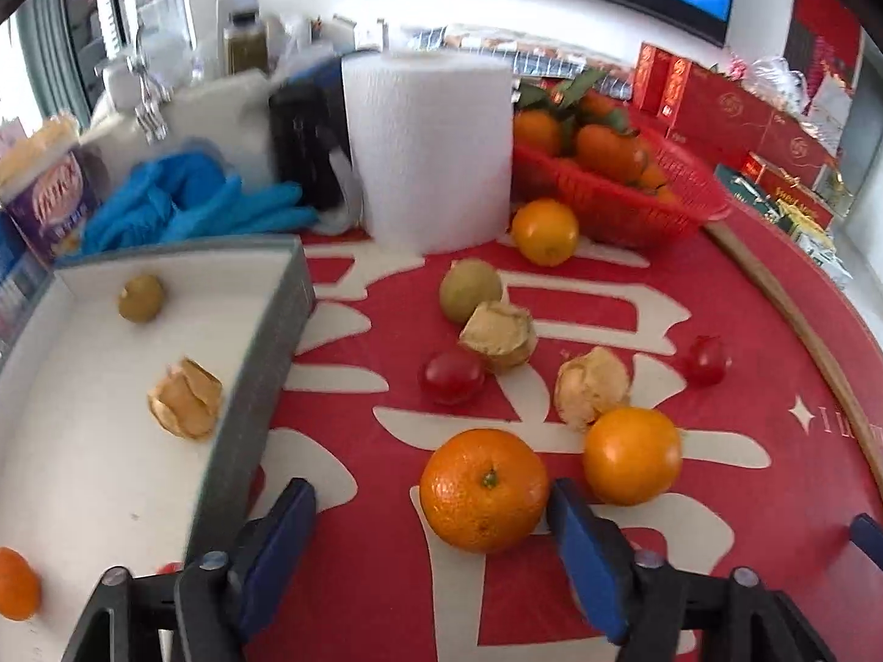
> Pick the bigger one in real life: the red cherry tomato at (450, 378) or the large orange at (485, 486).
large orange
> In camera terms, the target is the large orange at (485, 486): what left/right, up/down and forward/back move should the red cherry tomato at (450, 378) make to get there? In m, please. Count right and up and forward as positive.
(+0.007, -0.029, -0.035)
> For reaching the large orange at (485, 486), does the paper towel roll go up or down in the picture?
down
